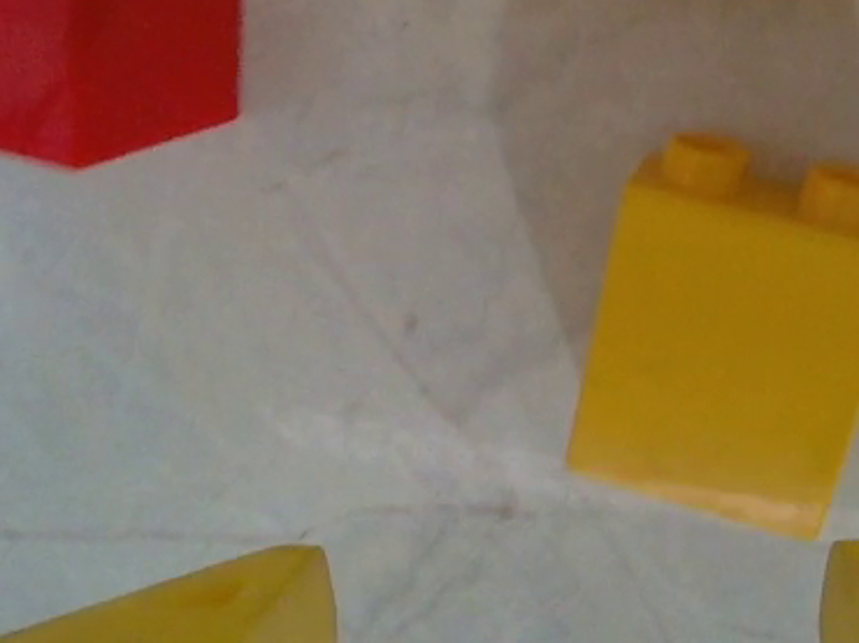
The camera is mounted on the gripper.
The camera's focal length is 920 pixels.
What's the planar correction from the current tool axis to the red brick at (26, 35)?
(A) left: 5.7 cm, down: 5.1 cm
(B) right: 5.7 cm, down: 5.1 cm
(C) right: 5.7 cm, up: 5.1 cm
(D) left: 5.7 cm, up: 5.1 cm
D

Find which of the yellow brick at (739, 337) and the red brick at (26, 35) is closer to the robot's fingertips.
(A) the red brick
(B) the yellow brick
B

